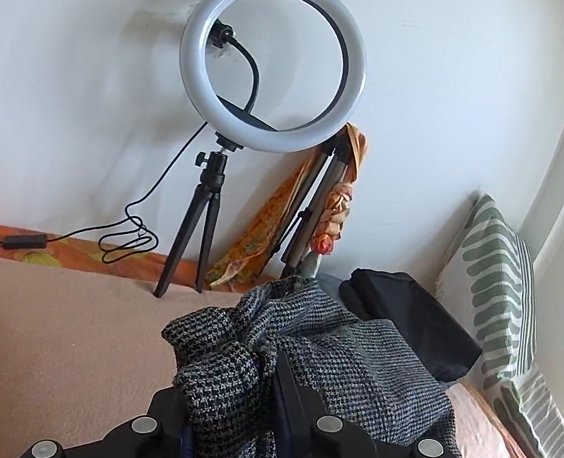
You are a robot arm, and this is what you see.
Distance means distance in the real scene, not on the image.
Query: How far apart, point to point, are the spot at pixel [501, 337] and the spot at pixel [55, 190]?
Result: about 997mm
Query: closer to camera: the spot at pixel [133, 261] or the spot at pixel [4, 125]?
Result: the spot at pixel [4, 125]
Query: Depth of the spot at pixel [372, 332] from the viewer?
Result: about 158mm
